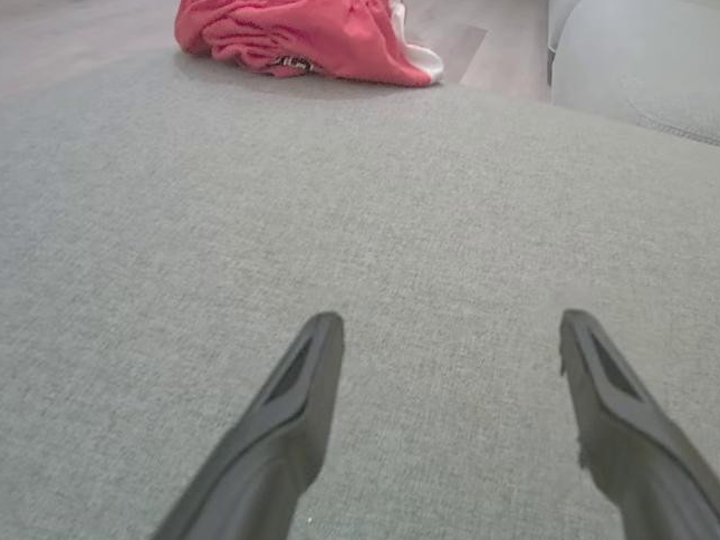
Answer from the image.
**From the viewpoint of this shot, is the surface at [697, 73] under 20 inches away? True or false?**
false

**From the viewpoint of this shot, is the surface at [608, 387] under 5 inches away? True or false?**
true

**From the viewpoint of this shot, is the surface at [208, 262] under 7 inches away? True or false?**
false

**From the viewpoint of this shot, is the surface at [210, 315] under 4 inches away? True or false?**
false

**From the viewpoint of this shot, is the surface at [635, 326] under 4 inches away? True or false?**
false

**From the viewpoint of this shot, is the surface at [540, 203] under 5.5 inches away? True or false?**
false

